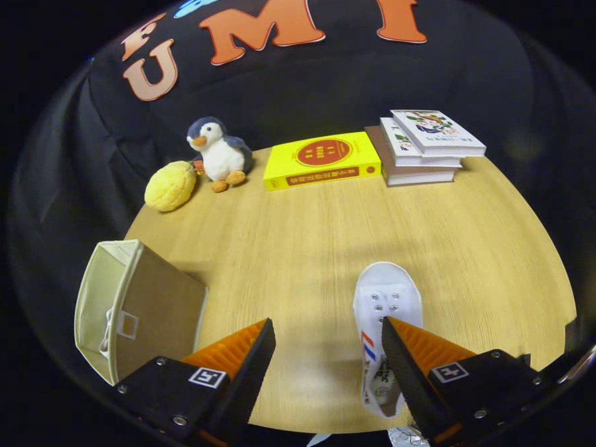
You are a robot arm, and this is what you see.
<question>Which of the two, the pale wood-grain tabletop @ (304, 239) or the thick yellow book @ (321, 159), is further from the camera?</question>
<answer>thick yellow book</answer>
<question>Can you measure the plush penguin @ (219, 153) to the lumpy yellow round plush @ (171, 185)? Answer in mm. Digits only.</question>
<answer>168</answer>
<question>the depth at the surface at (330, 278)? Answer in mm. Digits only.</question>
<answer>315</answer>
